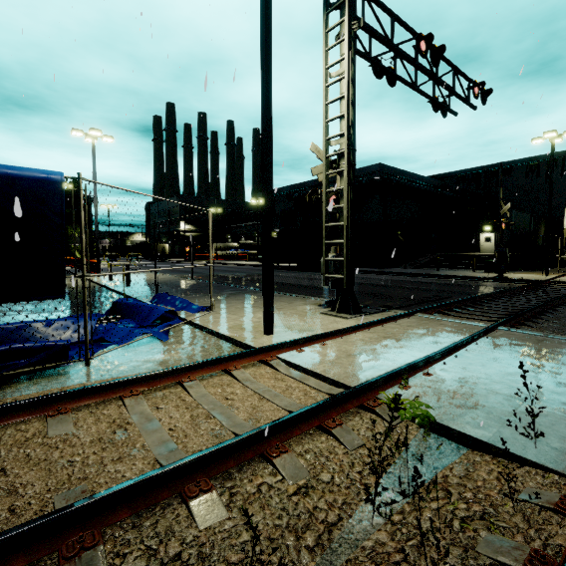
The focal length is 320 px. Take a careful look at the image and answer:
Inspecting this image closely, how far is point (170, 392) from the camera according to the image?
4.38 meters

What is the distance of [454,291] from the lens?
16.0 m

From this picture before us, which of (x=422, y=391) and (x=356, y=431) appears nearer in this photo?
(x=356, y=431)

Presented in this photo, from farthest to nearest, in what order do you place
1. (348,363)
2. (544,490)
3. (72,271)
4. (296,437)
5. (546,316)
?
(72,271)
(546,316)
(348,363)
(296,437)
(544,490)

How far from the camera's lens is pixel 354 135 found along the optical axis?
8491mm

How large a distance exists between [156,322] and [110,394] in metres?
4.49

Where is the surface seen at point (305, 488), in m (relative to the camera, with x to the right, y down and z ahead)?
(0.19, 1.65, 2.63)

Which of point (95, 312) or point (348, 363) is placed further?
point (95, 312)

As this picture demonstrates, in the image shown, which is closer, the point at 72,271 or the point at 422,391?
the point at 422,391

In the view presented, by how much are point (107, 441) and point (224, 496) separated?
4.90ft

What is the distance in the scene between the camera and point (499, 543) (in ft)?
6.67

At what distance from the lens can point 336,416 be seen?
3565 mm

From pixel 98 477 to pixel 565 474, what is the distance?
3.83 meters

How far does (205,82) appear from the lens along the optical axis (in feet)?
10.7

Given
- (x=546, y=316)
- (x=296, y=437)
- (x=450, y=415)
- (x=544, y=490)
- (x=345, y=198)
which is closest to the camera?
(x=544, y=490)

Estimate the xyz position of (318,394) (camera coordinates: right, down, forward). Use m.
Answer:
(0.49, 1.49, 4.35)

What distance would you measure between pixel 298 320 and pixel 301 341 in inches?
92.0

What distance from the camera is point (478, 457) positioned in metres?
3.00

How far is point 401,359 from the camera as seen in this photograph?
5.36 meters

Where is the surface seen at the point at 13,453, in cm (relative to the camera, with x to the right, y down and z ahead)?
(-246, 156, 309)

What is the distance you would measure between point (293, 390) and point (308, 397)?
0.29 m

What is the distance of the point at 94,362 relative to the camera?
5902 mm

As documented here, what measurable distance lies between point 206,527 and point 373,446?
1.69 m
